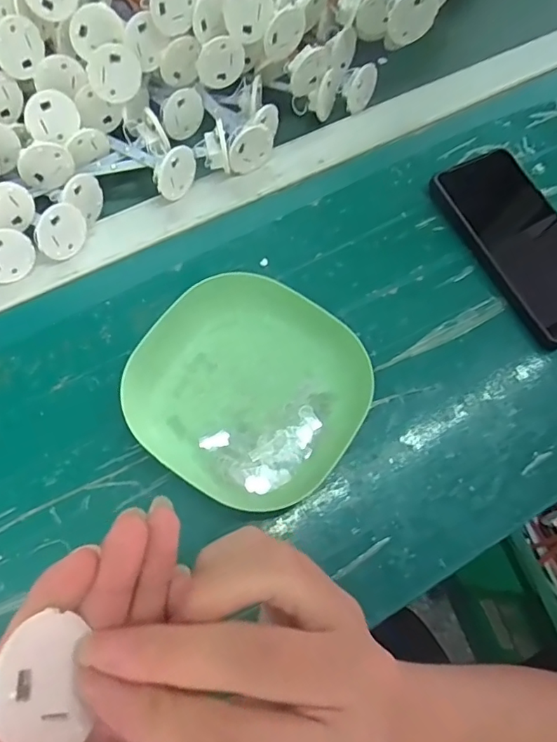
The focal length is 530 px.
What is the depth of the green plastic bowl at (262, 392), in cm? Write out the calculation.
Edges: (154, 325), (342, 457)
True size ≈ 15.1 cm
Size in pixels = √((342 − 154)² + (457 − 325)²) = 230 px
Distance = focal length × true size / size in pixels = 530 × 15.1 / 230 = 34.8 cm
